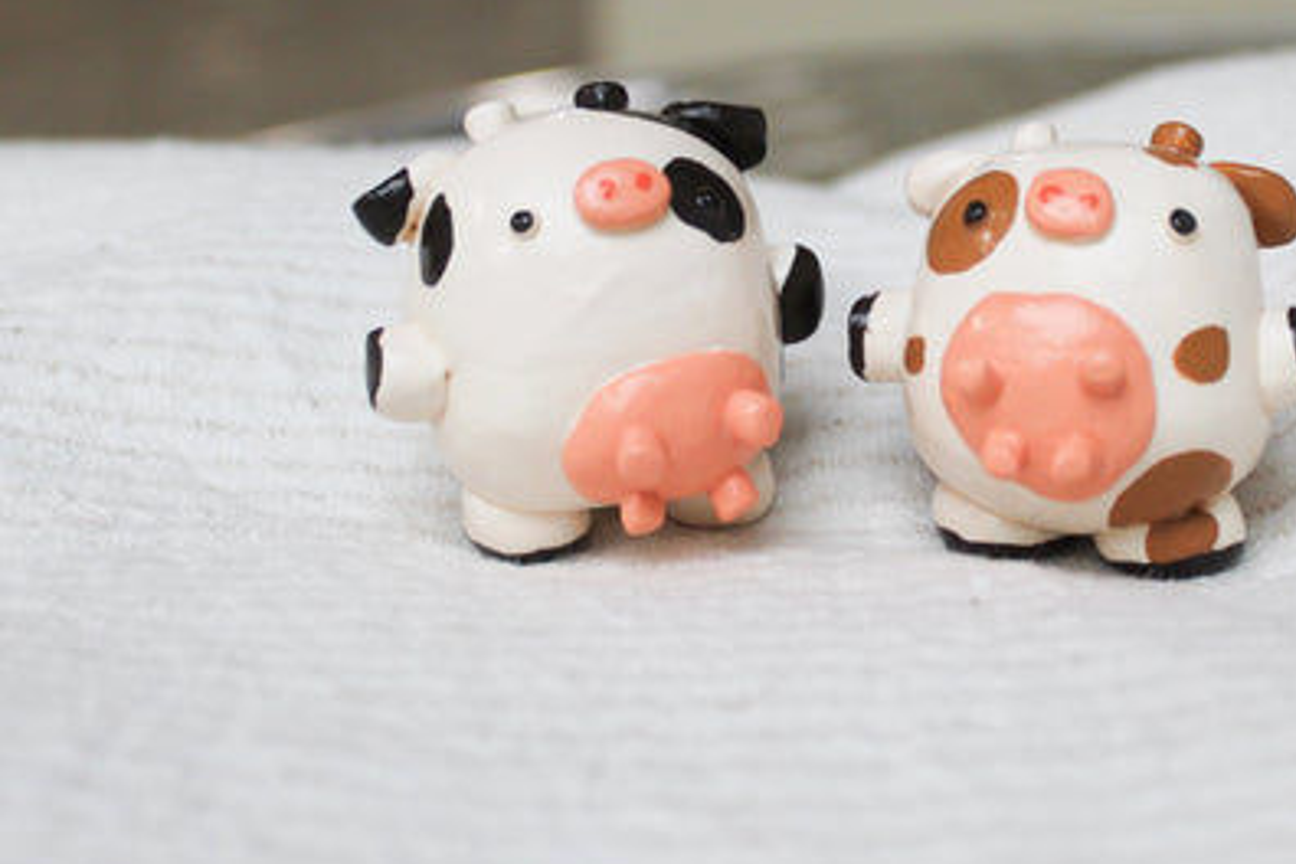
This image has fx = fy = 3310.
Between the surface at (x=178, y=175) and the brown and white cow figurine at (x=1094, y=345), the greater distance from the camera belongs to the surface at (x=178, y=175).
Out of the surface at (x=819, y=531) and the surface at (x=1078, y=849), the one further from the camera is the surface at (x=819, y=531).
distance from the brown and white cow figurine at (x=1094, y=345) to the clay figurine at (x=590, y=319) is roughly 5 cm
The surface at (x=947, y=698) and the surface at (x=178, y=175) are 15 cm apart.
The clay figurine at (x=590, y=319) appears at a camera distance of 32 cm.
